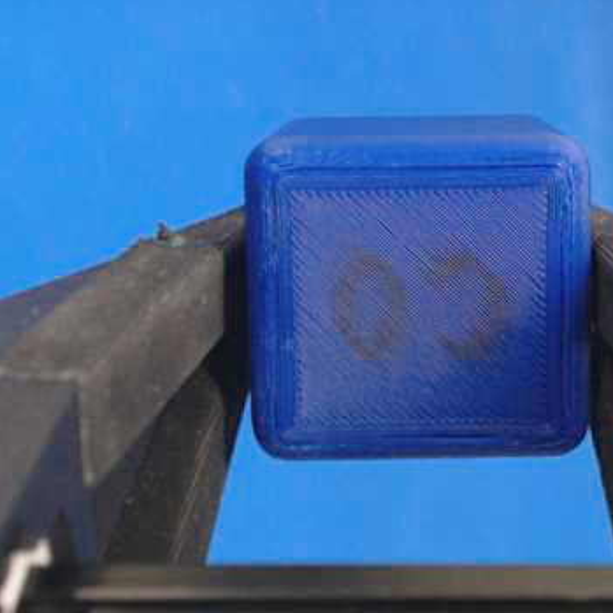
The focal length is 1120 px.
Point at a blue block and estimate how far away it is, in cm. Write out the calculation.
Location: (415, 287)
Edges: (249, 289), (588, 286)
Span in pixels = √((588 − 249)² + (289 − 286)²) = 339 px
True span ≈ 3.9 cm
Distance = focal length × true span ÷ span in pixels = 1120 × 3.9 ÷ 339 = 12.9 cm
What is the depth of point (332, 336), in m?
0.13
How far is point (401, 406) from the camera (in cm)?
12.9
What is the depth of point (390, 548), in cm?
36.3
